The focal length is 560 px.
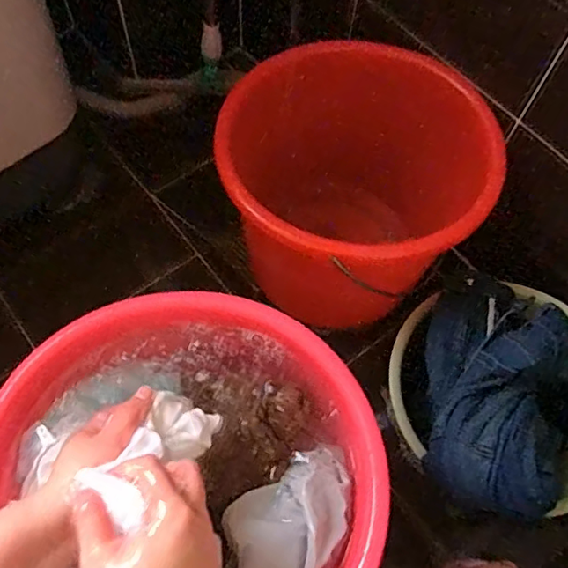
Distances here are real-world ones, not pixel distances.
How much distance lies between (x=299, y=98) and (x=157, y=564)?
0.620 m

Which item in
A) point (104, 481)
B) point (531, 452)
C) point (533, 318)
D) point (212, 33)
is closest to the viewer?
point (104, 481)

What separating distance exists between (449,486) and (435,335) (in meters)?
0.188

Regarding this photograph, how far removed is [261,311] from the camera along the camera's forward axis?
1.893ft

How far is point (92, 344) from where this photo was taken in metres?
0.561

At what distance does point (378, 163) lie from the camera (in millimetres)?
788

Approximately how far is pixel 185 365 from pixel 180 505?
0.242 meters

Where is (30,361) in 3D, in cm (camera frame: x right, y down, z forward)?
(-24.2, 7.4, 52.3)

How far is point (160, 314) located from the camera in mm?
575

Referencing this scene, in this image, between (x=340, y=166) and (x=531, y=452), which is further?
(x=340, y=166)

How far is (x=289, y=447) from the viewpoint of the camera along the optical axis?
540 mm

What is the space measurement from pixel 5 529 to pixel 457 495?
0.476 metres

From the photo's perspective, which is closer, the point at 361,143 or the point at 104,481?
the point at 104,481

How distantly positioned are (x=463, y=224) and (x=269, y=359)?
0.273 meters

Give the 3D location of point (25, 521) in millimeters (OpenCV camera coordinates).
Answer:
(-161, 149, 339)

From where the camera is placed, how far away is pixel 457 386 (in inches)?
25.91

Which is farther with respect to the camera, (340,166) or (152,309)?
(340,166)

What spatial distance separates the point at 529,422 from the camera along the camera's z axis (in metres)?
0.632

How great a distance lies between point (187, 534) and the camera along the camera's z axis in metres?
0.335

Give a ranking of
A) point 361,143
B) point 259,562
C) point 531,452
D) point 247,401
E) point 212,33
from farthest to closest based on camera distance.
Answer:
point 212,33 → point 361,143 → point 531,452 → point 247,401 → point 259,562

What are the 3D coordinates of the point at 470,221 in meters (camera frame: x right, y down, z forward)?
(0.213, -0.071, 0.654)

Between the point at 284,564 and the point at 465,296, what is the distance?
1.436 ft

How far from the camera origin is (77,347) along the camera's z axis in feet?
1.796
